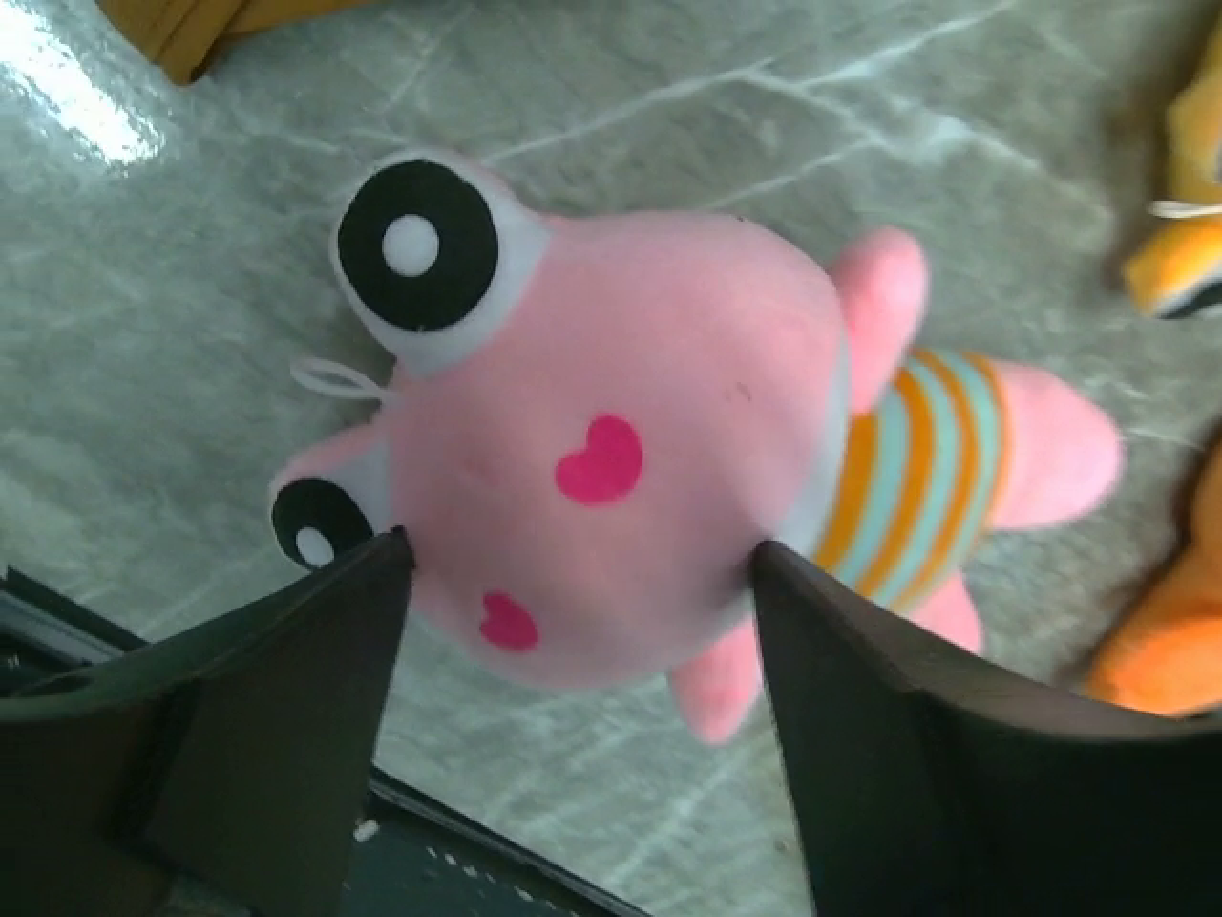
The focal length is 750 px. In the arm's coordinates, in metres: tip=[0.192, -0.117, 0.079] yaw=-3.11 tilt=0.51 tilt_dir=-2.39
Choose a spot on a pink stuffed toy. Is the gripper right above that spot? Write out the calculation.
Pink stuffed toy: pixel (631, 400)
Spot straight below the gripper: (578, 552)
Offset right in the picture ≈ 0.007 m
Offset up in the picture ≈ 0.036 m
Picture right, in the arm's axes = (cos(yaw), sin(yaw)) = (cos(-3.11), sin(-3.11)) = (-1.000, -0.032)
Picture up, in the arm's axes = (-sin(yaw), cos(yaw)) = (0.032, -1.000)
Move = offset right · picture right + offset up · picture up = 0.007 · (-1.000, -0.032) + 0.036 · (0.032, -1.000) = (-0.006, -0.036) m
Target = tip + move = (0.192, -0.117) + (-0.006, -0.036) = (0.186, -0.153) m
Distance to move = √((-0.006)² + (-0.036)²) = 0.036 m
Lined up (within 0.02 m)? 0.036 ≥ 0.02, so no
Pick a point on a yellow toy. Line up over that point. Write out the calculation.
Yellow toy: pixel (1173, 277)
Spot straight below the gripper: (578, 552)
Offset right in the picture ≈ 0.201 m
Offset up in the picture ≈ 0.026 m
Picture right, in the arm's axes = (cos(yaw), sin(yaw)) = (cos(-3.11), sin(-3.11)) = (-1.000, -0.032)
Picture up, in the arm's axes = (-sin(yaw), cos(yaw)) = (0.032, -1.000)
Move = offset right · picture right + offset up · picture up = 0.201 · (-1.000, -0.032) + 0.026 · (0.032, -1.000) = (-0.200, -0.032) m
Target = tip + move = (0.192, -0.117) + (-0.200, -0.032) = (-0.008, -0.149) m
Distance to move = √((-0.200)² + (-0.032)²) = 0.203 m
Lined up already (within 0.02 m)? 0.203 ≥ 0.02, so no
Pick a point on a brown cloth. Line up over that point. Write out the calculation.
Brown cloth: pixel (180, 37)
Spot straight below the gripper: (578, 552)
Offset right in the picture ≈ -0.052 m
Offset up in the picture ≈ 0.090 m
Picture right, in the arm's axes = (cos(yaw), sin(yaw)) = (cos(-3.11), sin(-3.11)) = (-1.000, -0.032)
Picture up, in the arm's axes = (-sin(yaw), cos(yaw)) = (0.032, -1.000)
Move = offset right · picture right + offset up · picture up = -0.052 · (-1.000, -0.032) + 0.090 · (0.032, -1.000) = (0.055, -0.088) m
Target = tip + move = (0.192, -0.117) + (0.055, -0.088) = (0.247, -0.205) m
Distance to move = √(0.055² + (-0.088)²) = 0.104 m
Lined up already (within 0.02 m)? 0.104 ≥ 0.02, so no
